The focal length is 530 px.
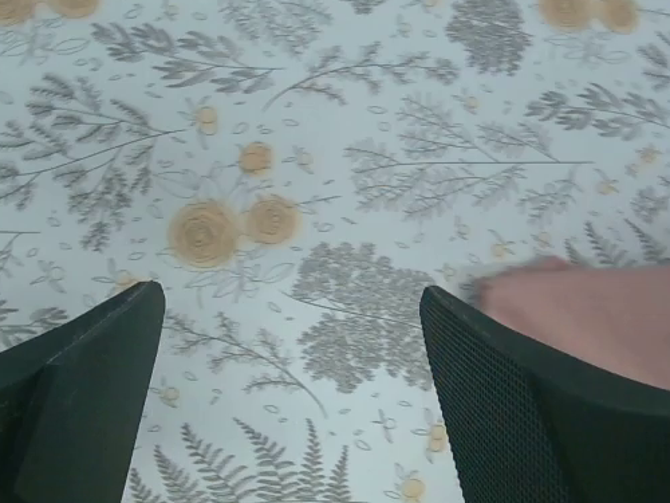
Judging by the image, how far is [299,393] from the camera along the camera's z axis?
31.3 cm

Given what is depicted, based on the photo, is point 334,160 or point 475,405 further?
point 334,160

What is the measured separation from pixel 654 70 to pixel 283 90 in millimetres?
261

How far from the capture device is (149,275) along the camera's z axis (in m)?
0.296

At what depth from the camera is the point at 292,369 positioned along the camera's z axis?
0.313 m

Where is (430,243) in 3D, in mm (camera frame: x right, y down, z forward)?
(59, -5, 334)

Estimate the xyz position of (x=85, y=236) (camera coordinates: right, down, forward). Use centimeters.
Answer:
(-14.2, -0.8, 28.8)

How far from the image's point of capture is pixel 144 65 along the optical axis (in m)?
0.298

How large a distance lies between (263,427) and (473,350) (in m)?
0.226

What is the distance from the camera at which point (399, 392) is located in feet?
1.071

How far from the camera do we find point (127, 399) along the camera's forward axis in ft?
0.394

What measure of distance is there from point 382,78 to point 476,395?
26.2 centimetres

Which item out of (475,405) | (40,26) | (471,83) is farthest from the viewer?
(471,83)

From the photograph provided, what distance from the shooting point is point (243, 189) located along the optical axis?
309mm

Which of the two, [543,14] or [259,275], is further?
[543,14]

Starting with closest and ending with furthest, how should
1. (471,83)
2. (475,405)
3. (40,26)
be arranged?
(475,405) < (40,26) < (471,83)

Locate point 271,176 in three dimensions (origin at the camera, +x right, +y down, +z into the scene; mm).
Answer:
(-38, -45, 313)

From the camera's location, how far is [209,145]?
0.306m

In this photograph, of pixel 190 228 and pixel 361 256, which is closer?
pixel 190 228

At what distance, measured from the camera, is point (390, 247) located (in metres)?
0.328

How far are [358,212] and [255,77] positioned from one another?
104mm

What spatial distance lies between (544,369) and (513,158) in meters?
0.283

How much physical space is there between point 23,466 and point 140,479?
0.247 m
